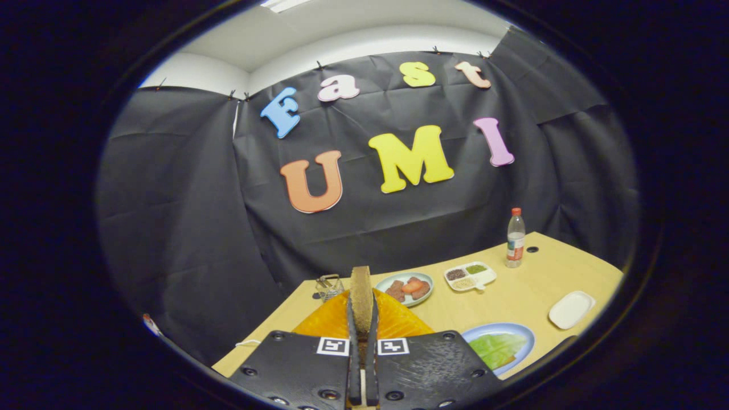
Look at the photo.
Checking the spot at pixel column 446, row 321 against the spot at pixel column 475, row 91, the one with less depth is the spot at pixel column 446, row 321.
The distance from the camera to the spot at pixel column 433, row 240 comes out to 82.6 cm.
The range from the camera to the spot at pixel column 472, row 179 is 78.7 cm.
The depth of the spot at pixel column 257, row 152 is 83.1 cm.
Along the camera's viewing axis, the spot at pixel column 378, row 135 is 82.2 cm out.
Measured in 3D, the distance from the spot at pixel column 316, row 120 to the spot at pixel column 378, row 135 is 34.6 cm.
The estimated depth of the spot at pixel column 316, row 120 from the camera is 83.4 cm.
